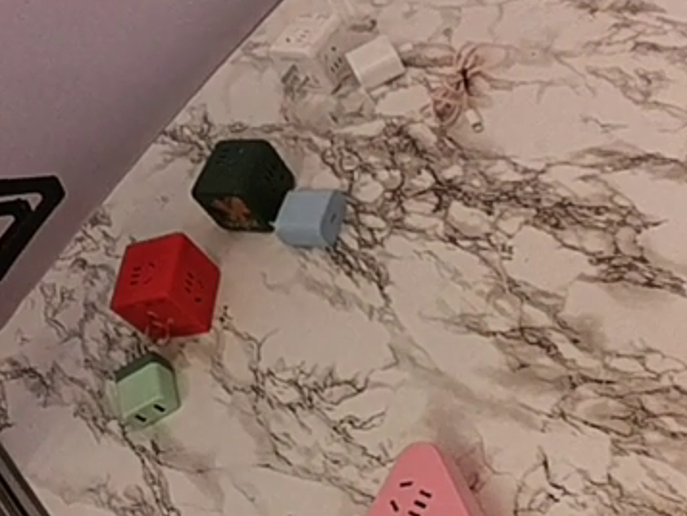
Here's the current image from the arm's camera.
- Which would survive longer if the image were gradually cropped from the left: the cube at pixel x=243, y=185 or the short white two-socket strip at pixel x=374, y=62?
Options: the cube | the short white two-socket strip
- the short white two-socket strip
- Looking from the camera, on which side of the short white two-socket strip at pixel x=374, y=62 would you fail to find the cube at pixel x=243, y=185, right or left?
Options: right | left
- right
- If this photo were turned upside down, which would then appear lower in it: the short white two-socket strip at pixel x=374, y=62 or the cube at pixel x=243, y=185?
Options: the cube | the short white two-socket strip
- the short white two-socket strip
